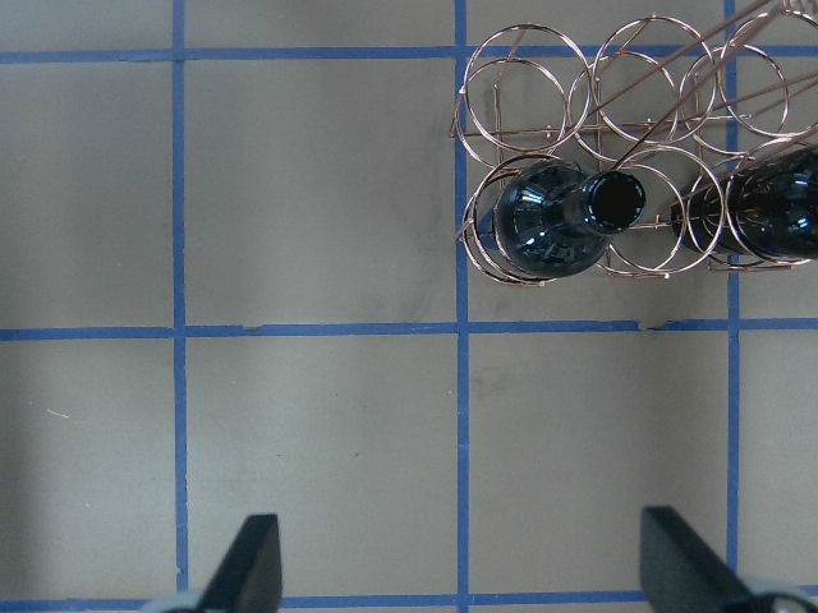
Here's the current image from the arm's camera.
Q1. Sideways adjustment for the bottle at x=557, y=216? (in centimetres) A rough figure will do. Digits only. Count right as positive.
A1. +7

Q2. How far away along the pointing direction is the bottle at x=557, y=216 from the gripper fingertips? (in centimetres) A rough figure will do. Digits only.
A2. 16

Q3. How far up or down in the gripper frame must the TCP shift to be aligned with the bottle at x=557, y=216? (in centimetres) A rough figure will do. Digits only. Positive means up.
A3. +9

